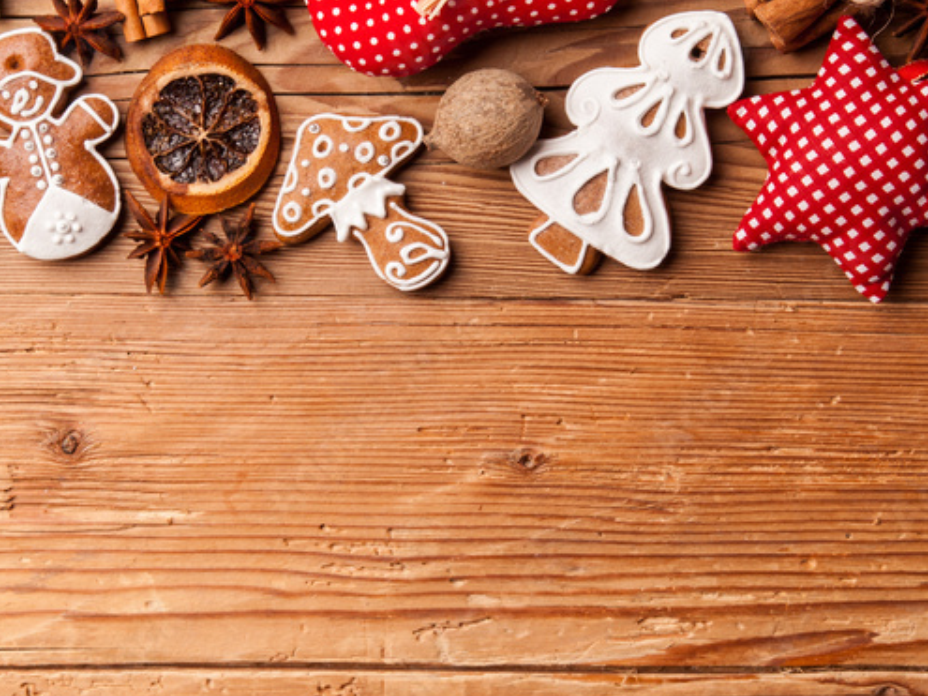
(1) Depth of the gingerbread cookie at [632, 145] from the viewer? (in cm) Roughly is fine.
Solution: 43
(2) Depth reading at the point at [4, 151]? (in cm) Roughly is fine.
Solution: 44
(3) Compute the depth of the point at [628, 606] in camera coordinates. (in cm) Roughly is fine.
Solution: 44
